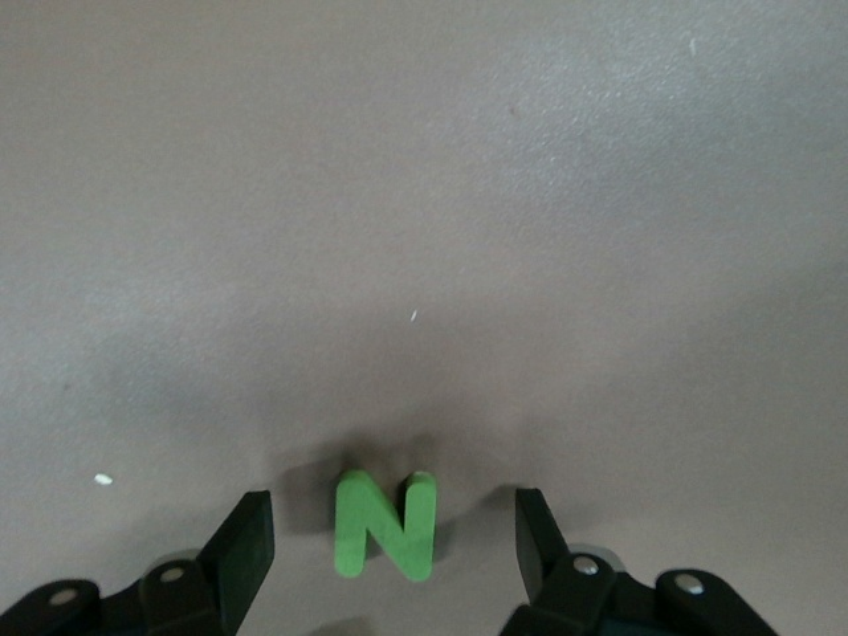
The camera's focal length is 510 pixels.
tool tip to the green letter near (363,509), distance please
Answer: The distance from the fingertips to the green letter near (363,509) is 1.7 centimeters.
